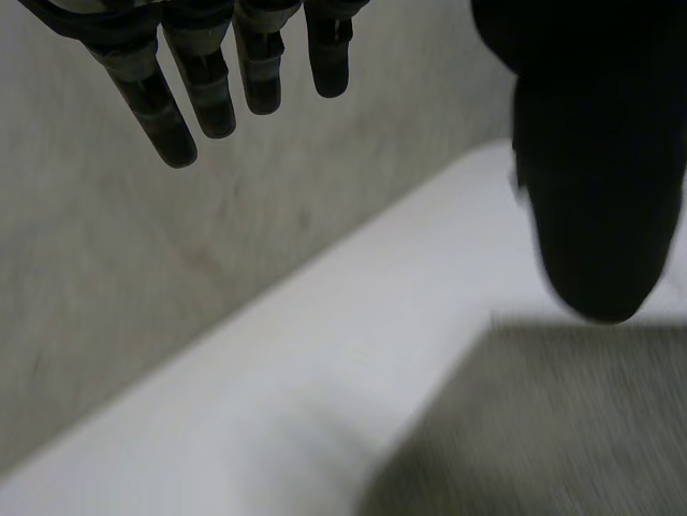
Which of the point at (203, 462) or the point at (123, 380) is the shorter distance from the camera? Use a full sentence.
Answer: Of the point at (123, 380) and the point at (203, 462), the one nearer the lens is the point at (203, 462).
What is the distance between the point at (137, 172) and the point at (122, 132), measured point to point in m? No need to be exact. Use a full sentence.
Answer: Taking depth into account, the point at (137, 172) and the point at (122, 132) are 0.05 m apart.
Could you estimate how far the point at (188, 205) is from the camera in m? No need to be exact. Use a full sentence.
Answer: The depth of the point at (188, 205) is 0.61 m.
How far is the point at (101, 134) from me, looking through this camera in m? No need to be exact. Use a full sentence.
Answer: The point at (101, 134) has a depth from the camera of 0.55 m.
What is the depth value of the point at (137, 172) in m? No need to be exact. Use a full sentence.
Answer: The estimated depth of the point at (137, 172) from the camera is 0.57 m.
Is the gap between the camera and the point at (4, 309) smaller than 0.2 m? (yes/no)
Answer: no
